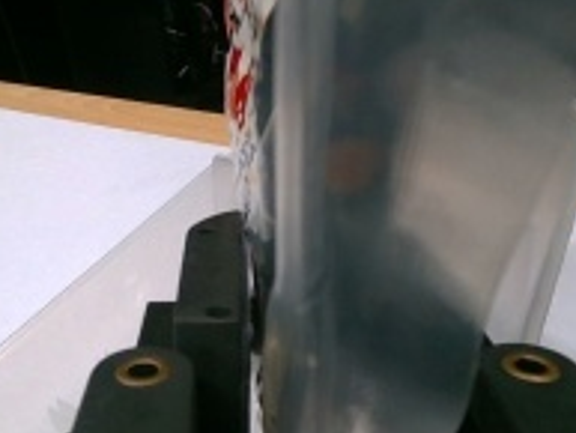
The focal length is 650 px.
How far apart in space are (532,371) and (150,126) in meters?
0.417

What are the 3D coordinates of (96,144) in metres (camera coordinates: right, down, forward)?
(-0.126, -0.047, 0.418)

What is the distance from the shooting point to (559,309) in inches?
10.99

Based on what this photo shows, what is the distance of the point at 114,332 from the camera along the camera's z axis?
0.274 metres

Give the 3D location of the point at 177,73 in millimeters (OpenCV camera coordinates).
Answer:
(-309, -397, 1786)

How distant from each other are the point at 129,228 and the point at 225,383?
27.3 centimetres

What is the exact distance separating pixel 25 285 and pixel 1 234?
0.167 feet

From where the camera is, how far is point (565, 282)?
293mm

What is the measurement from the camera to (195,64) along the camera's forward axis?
6.191ft

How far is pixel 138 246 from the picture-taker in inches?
12.76

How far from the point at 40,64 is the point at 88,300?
1.466 m

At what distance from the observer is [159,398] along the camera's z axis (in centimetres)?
6.6

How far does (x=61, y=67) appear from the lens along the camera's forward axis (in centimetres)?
165.5

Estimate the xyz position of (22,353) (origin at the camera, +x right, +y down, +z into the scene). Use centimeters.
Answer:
(-11.3, 5.8, 26.6)

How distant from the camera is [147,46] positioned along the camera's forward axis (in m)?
1.673

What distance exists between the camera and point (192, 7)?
1.849 m

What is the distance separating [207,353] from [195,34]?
189.7 centimetres
